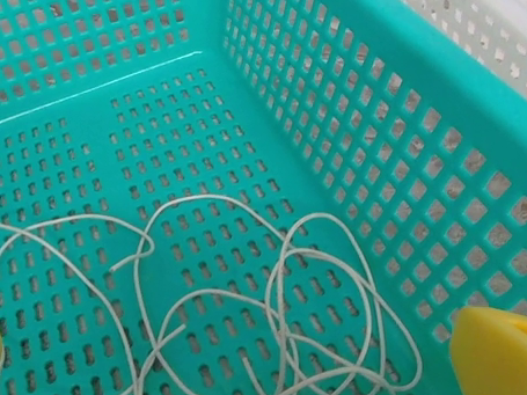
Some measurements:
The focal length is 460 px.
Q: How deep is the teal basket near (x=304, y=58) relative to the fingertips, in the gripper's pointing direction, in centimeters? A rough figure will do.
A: Roughly 16 cm.
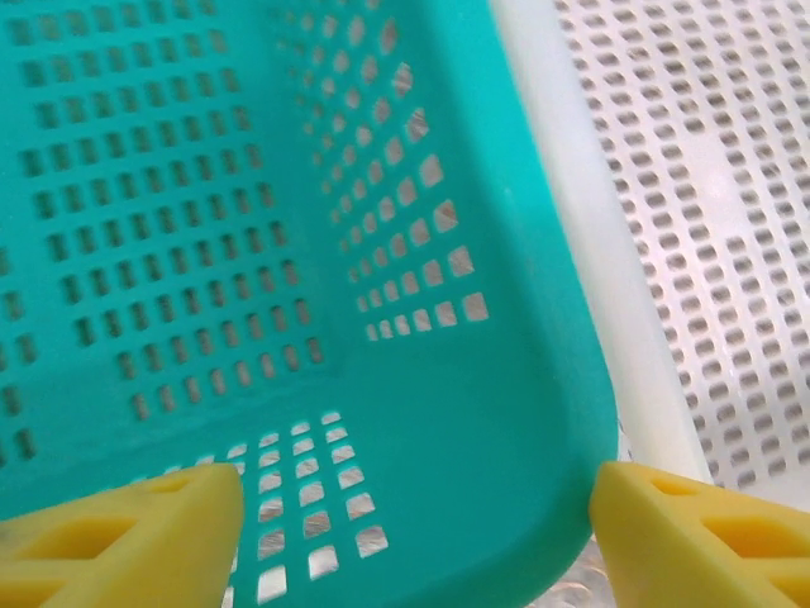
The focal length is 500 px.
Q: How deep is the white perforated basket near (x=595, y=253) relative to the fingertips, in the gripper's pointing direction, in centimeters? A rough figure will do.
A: Roughly 13 cm.
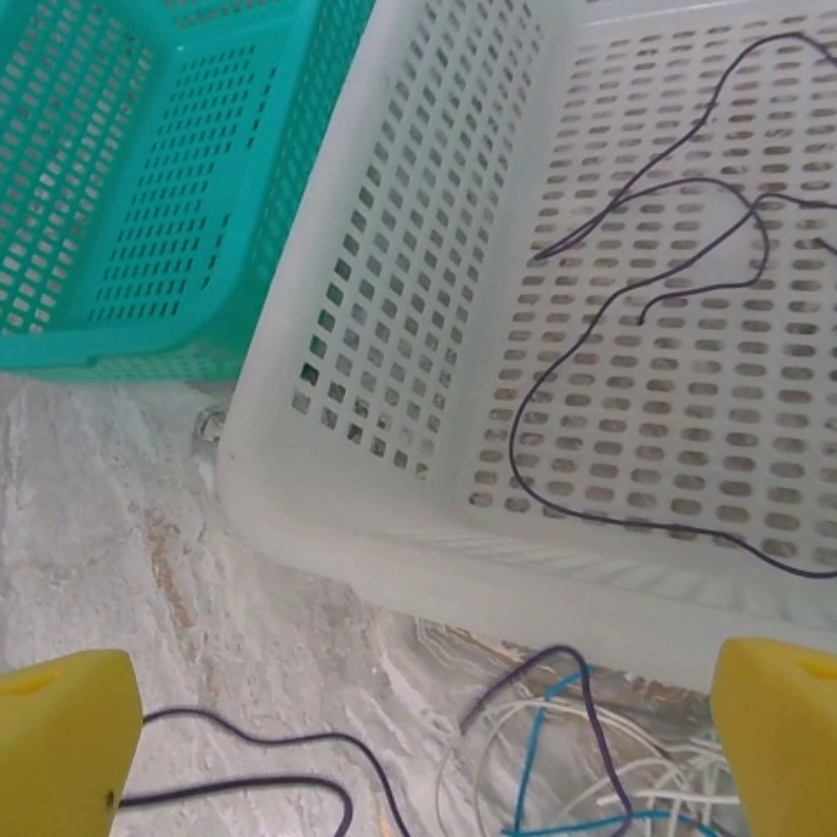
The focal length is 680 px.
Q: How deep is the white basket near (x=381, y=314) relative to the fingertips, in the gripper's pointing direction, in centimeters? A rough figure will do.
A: Roughly 19 cm.
